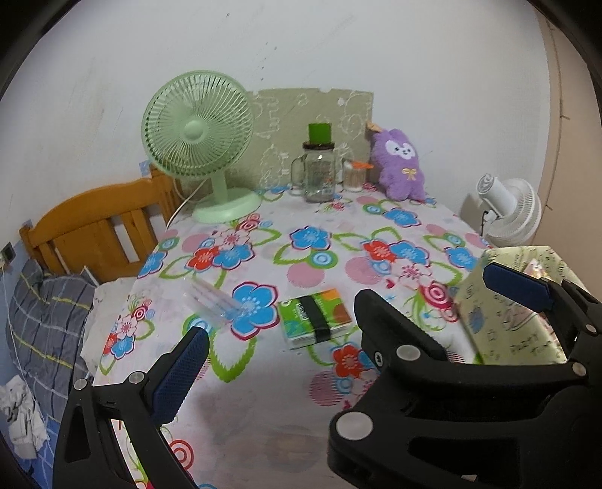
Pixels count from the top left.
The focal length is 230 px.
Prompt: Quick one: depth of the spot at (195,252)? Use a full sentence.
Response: The range from the camera to the spot at (195,252) is 38.7 cm.

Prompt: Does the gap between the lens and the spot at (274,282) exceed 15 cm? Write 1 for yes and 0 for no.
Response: 1

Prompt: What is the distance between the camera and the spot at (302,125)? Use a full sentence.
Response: Seen from the camera, the spot at (302,125) lies at a depth of 53.9 cm.

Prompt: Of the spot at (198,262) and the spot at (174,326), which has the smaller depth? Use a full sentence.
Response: In the depth comparison of the spot at (198,262) and the spot at (174,326), the closer one is the spot at (174,326).

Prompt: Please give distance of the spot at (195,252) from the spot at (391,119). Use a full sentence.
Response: The segment joining the spot at (195,252) and the spot at (391,119) has a length of 62.4 cm.

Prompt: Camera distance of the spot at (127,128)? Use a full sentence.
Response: The image puts the spot at (127,128) at a depth of 42.5 cm.

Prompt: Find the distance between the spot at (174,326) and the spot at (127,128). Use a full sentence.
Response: Measured in 3D, the distance from the spot at (174,326) to the spot at (127,128) is 59.2 cm.

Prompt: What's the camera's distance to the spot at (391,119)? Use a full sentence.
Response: The distance from the camera to the spot at (391,119) comes out to 54.5 cm.

